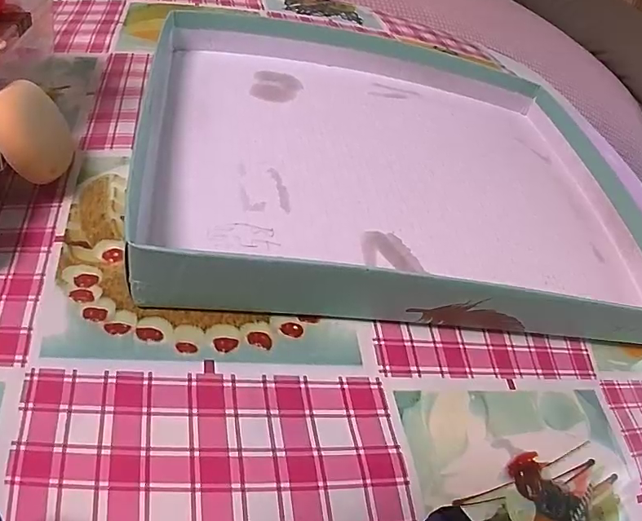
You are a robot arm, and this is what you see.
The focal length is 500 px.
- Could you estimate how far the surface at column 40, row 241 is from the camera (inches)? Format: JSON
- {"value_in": 7.0}
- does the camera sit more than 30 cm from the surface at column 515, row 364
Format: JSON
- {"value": false}
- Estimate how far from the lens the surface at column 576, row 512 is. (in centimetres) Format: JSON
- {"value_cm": 15.8}
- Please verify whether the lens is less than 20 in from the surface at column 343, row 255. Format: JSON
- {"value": true}
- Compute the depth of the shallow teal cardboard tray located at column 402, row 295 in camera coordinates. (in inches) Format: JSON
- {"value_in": 7.0}
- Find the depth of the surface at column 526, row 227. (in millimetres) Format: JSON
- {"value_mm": 270}
